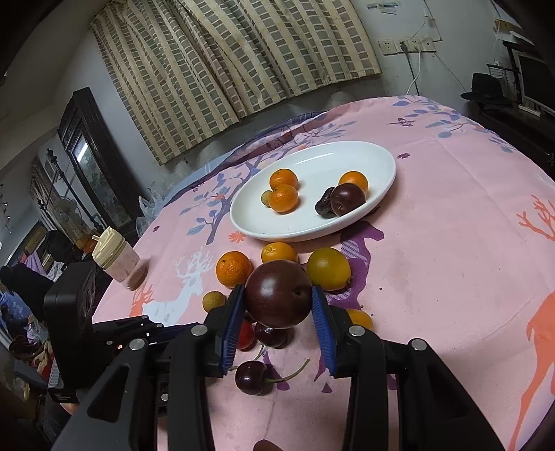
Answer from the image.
what is distance of point (432, 242) to the camera -> 168 millimetres.
At what distance from the camera does point (364, 159) appear? -> 321 millimetres.
Can you tell how far the white plate at (382, 194) is from the camera? -> 205 millimetres.
What is the range offset of point (208, 235) behind the plum at (278, 298)? -> 259 millimetres.
Guess how far point (340, 261) is from the lens. -> 177 millimetres.
Find the depth of point (412, 224). -> 195 millimetres.
Identify whichever of point (263, 414) and point (265, 137) lies farther from the camera. -> Point (265, 137).
distance from the plum at (278, 298) to the white plate at (382, 194)? -> 163 millimetres.
